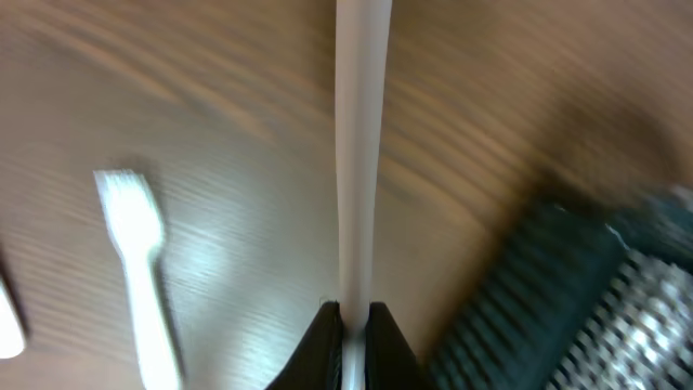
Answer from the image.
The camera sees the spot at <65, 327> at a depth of 230 mm.
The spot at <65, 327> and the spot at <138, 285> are 56 mm apart.
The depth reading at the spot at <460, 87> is 236 mm.
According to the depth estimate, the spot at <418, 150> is 241 mm from the camera.
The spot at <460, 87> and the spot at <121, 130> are 215 mm apart.
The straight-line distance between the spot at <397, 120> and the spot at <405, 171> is 35 mm.
